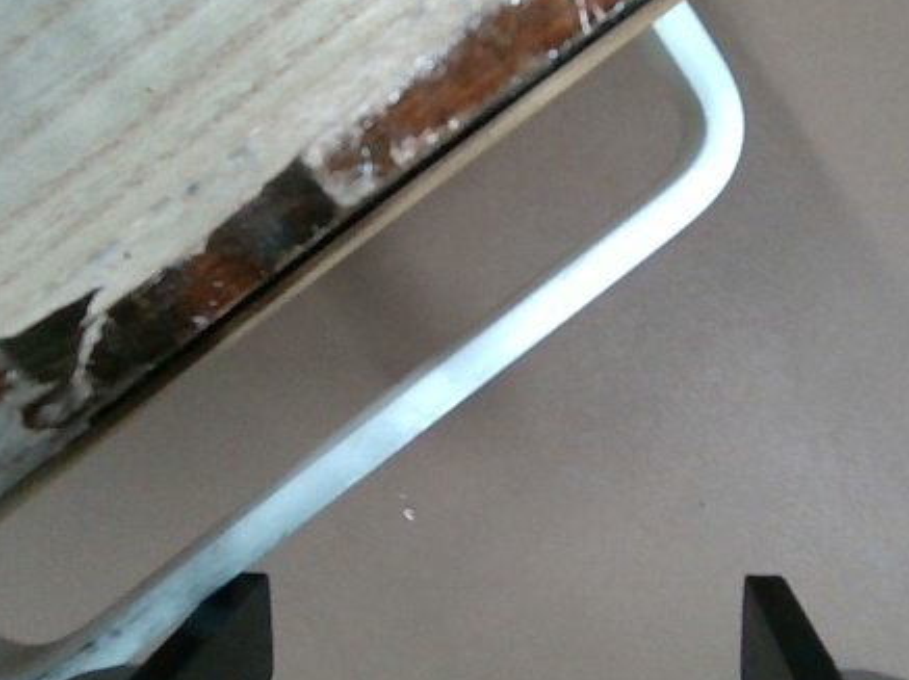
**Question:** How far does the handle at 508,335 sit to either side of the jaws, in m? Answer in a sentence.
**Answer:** It's 0.002 meters right.

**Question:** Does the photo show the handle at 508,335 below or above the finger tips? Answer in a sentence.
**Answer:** The handle at 508,335 appears above the finger tips in the photo.

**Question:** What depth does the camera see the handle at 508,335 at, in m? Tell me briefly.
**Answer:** Around 0.143 meters.

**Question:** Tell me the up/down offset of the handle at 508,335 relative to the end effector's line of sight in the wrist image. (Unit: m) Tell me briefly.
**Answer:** Target offset 0.060 meters up.

